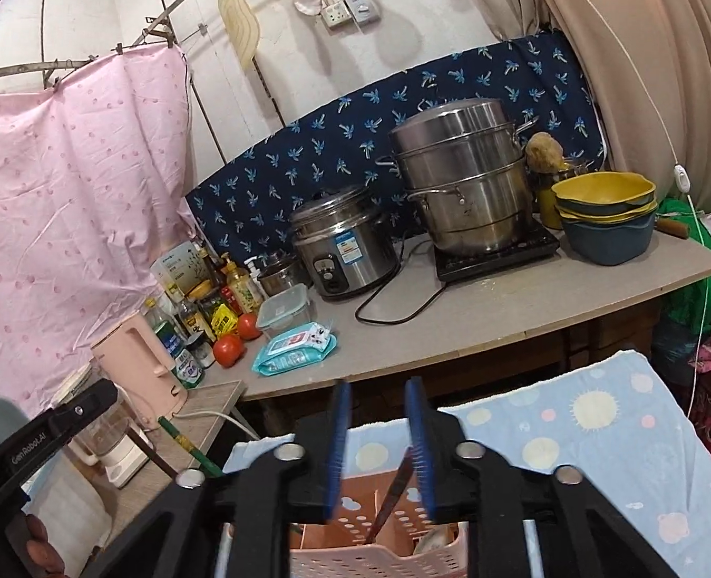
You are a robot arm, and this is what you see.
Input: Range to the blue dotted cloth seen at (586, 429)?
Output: About 29.2 cm from the camera.
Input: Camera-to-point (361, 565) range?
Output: 18.7 cm.
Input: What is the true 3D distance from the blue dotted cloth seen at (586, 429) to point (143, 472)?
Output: My estimate is 75.4 cm.
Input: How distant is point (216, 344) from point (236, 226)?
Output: Roughly 54.4 cm.
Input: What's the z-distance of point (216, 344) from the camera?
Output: It's about 80.8 cm away.
